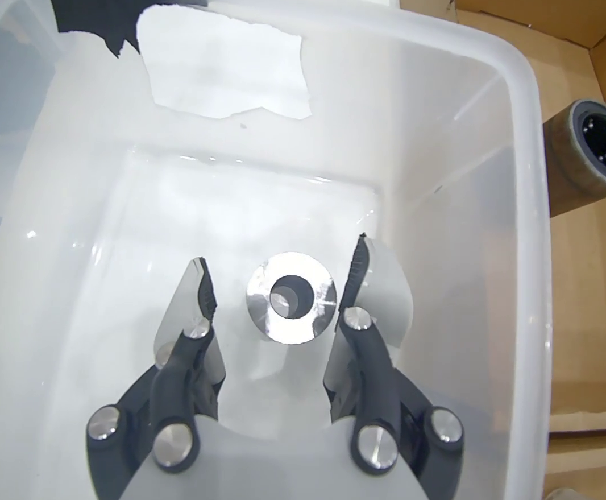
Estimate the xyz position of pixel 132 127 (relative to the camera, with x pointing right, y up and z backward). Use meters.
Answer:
(-0.102, 0.074, -0.157)

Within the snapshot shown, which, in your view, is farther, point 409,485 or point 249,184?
point 249,184

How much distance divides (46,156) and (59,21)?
0.197ft

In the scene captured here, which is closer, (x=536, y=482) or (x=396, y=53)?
(x=536, y=482)

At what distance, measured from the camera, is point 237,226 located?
0.553 feet

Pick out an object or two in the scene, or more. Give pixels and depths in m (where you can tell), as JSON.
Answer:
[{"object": "clear plastic bin", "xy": [524, 209]}, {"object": "torn white label", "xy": [227, 69], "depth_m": 0.113}, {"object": "dark cylindrical bearing", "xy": [594, 151]}]

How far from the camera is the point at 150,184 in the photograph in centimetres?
16.7

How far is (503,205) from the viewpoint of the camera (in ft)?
0.289

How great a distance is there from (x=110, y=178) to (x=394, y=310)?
178 mm

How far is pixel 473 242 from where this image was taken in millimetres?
98

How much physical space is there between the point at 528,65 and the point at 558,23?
0.819ft

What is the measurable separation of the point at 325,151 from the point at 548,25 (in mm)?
268

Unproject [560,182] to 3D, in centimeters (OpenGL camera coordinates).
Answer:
(13.0, 3.4, -13.5)

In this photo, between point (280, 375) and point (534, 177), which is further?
point (280, 375)

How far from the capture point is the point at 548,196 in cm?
14.4

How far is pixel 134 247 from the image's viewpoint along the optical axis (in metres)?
0.157

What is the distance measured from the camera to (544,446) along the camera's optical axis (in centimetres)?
6.6

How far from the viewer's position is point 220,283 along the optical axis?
160mm
